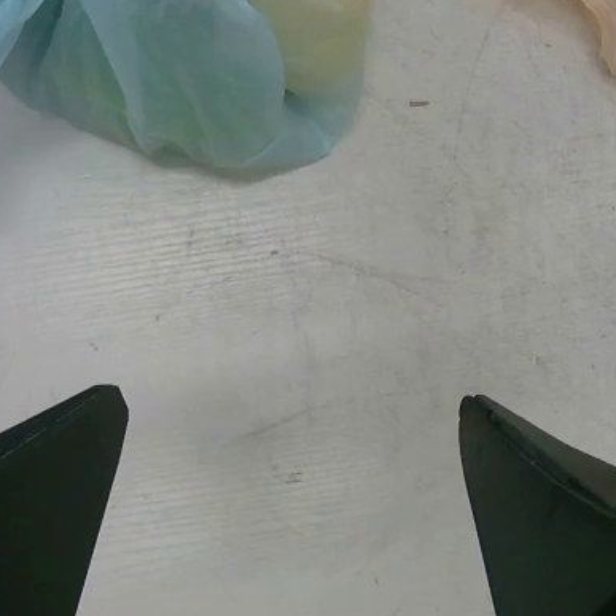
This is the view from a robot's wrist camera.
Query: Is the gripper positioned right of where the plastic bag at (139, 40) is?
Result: Yes.
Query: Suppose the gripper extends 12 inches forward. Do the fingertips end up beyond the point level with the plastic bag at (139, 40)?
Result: Yes.
